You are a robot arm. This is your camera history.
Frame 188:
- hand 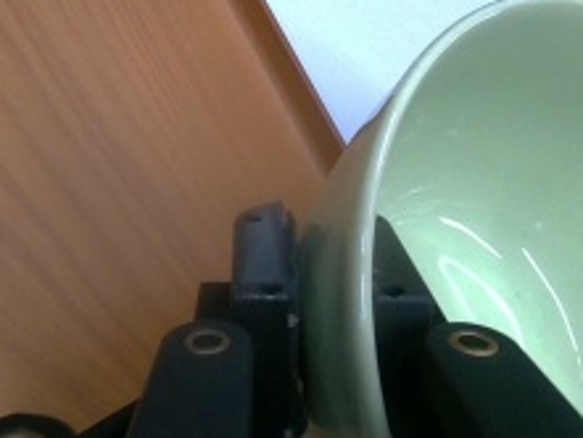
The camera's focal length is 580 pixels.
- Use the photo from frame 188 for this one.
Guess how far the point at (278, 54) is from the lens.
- 22.0 cm
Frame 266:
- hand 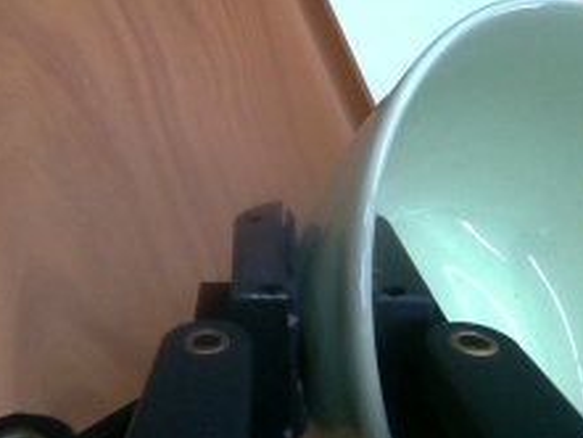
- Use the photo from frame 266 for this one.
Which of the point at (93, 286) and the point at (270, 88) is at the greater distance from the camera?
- The point at (270, 88)
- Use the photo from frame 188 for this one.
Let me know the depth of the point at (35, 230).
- 15.7 cm
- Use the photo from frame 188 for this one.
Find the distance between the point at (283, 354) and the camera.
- 7.9 cm
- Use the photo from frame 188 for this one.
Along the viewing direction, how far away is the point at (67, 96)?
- 17.6 cm
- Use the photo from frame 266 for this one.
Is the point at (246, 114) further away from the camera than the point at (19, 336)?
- Yes
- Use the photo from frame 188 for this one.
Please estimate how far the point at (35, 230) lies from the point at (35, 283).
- 1.5 cm
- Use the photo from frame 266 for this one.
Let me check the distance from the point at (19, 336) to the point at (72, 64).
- 9.4 cm
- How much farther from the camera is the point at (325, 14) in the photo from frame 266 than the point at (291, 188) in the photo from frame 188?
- 4.7 cm
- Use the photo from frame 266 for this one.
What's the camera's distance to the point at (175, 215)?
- 19.0 cm
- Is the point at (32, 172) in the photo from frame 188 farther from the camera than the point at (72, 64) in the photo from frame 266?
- No
